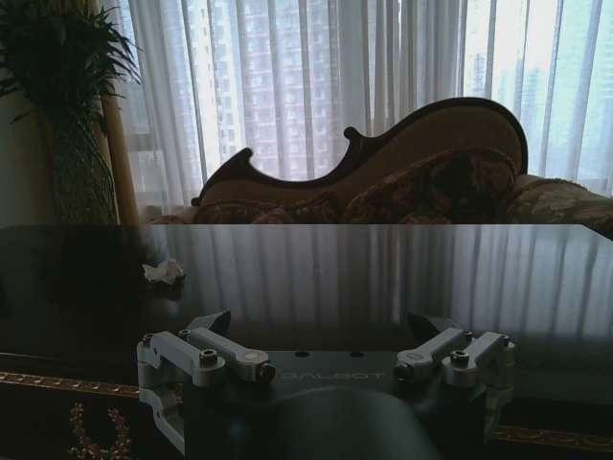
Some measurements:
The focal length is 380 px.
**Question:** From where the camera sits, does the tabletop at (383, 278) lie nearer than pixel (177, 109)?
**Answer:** yes

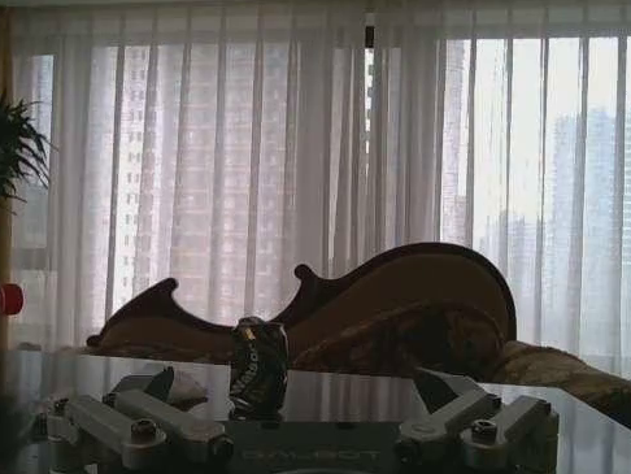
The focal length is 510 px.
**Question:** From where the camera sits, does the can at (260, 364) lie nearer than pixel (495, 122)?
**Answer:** yes

